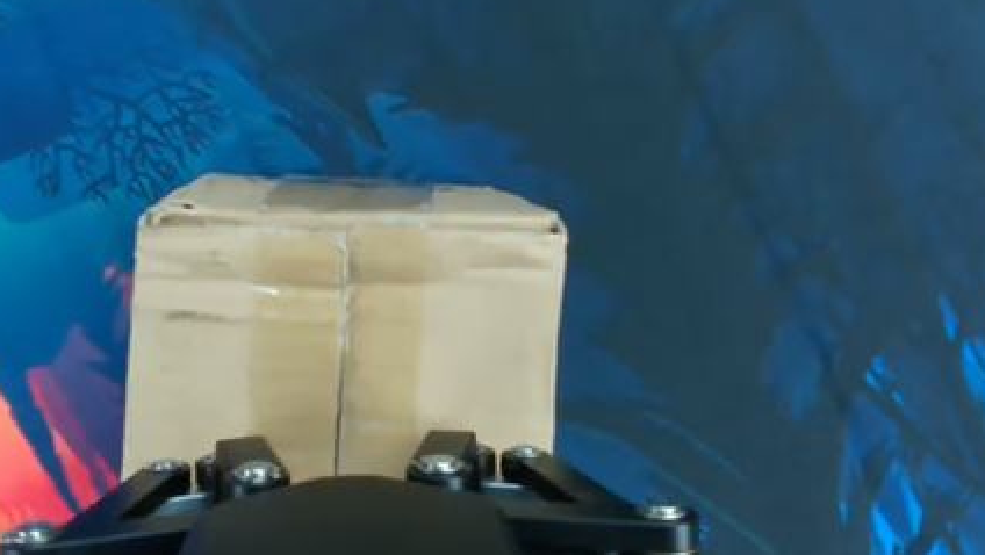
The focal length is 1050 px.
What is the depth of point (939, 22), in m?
0.403
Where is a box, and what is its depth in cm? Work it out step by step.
Pixel: (342, 323)
Edges: (134, 323), (556, 343)
Apparent size = sqrt((556 - 134)^2 + (343 - 323)^2) = 422 px
Real size ≈ 9.4 cm
Depth = focal length * real size / apparent size = 1050 * 9.4 / 422 = 23.4 cm
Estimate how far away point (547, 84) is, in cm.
40.5
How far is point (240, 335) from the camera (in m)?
0.233
